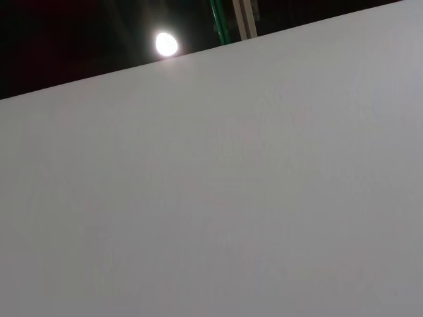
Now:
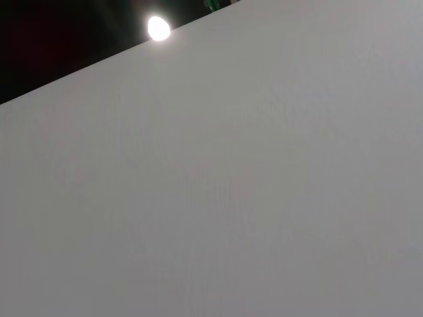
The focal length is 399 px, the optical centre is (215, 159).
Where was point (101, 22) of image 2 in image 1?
[112, 29]
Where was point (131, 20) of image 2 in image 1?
[141, 32]
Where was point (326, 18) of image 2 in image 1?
[326, 71]
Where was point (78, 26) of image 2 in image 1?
[89, 30]
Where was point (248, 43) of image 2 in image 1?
[250, 82]
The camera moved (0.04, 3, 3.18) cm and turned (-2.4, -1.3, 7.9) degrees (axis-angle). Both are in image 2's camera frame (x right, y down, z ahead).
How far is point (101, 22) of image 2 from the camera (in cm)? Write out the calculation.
Same point in image 1: (112, 29)
Lens distortion: small
With the camera's turn undone = (112, 29) rotated by (2.4, 1.3, -7.9) degrees = (102, 26)
Disparity in y = 26 − 22 = 4 px, too small to triangulate
Depth ≈ 336.9 cm
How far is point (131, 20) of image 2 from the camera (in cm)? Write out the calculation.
Same point in image 1: (141, 32)
Lens distortion: small
With the camera's turn undone = (141, 32) rotated by (2.4, 1.3, -7.9) degrees = (131, 25)
Disparity in y = 25 − 20 = 5 px, too small to triangulate
Depth ≈ 336.4 cm
